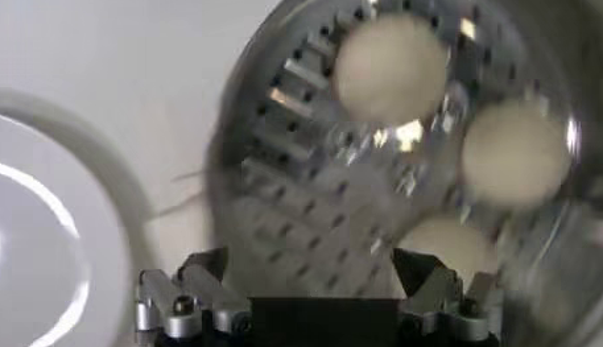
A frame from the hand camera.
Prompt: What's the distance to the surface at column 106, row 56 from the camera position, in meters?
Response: That's 0.414 m.

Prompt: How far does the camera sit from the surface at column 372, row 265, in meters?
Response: The depth is 0.340 m.

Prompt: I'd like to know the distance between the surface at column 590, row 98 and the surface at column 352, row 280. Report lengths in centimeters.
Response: 22.7 cm

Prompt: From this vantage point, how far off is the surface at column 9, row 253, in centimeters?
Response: 42.9 cm, roughly.

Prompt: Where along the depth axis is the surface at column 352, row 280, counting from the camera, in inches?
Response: Roughly 13.4 in from the viewpoint.

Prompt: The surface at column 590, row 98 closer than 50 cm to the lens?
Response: yes

